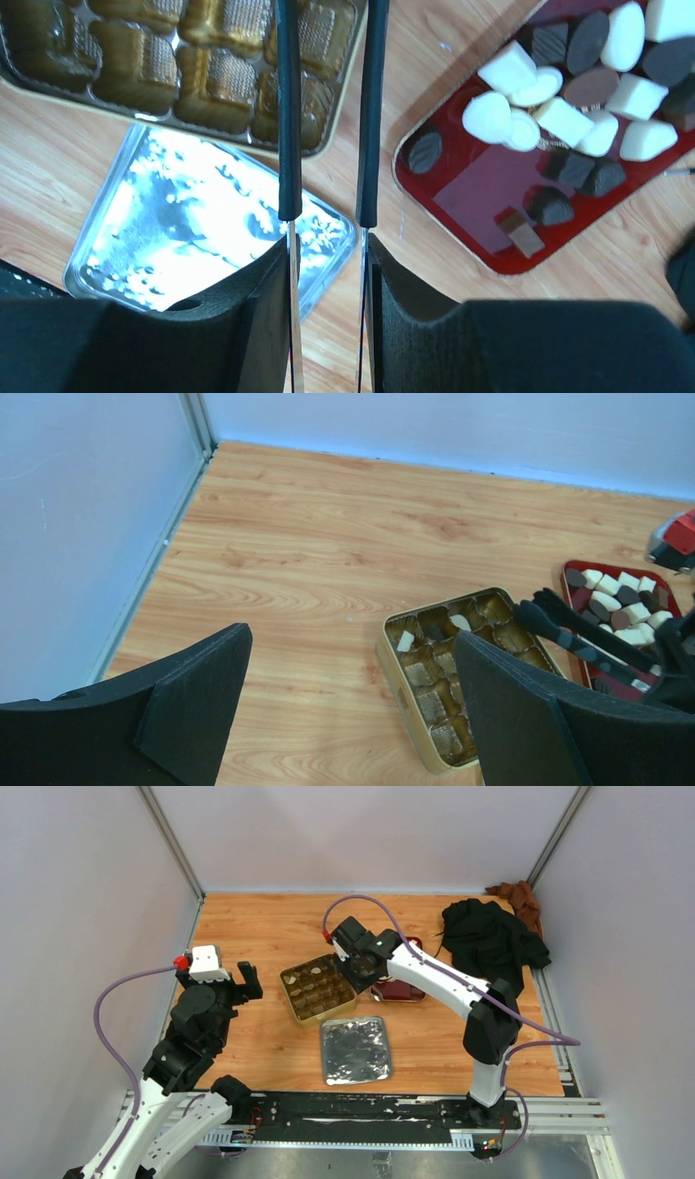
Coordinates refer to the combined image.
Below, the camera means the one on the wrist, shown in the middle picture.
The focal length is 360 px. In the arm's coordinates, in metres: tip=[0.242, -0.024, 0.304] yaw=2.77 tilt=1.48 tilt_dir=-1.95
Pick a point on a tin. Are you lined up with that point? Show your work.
Tin: pixel (393, 675)
Where the gripper would land, going straight down: (336, 759)
Gap right in the image ≈ 0.064 m
Gap up in the image ≈ 0.089 m
Image right, in the arm's axes = (cos(yaw), sin(yaw)) = (cos(2.77), sin(2.77)) = (-0.932, 0.363)
Image up, in the arm's axes = (-sin(yaw), cos(yaw)) = (-0.363, -0.932)
Move = gap right · image right + gap up · image up = 0.064 · (-0.932, 0.363) + 0.089 · (-0.363, -0.932) = (-0.092, -0.060) m
New position = tip + move = (0.242, -0.024) + (-0.092, -0.060) = (0.150, -0.084) m
Distance to move = √((-0.092)² + (-0.060)²) = 0.110 m
Lined up (within 0.02 m)? 0.110 ≥ 0.02, so no
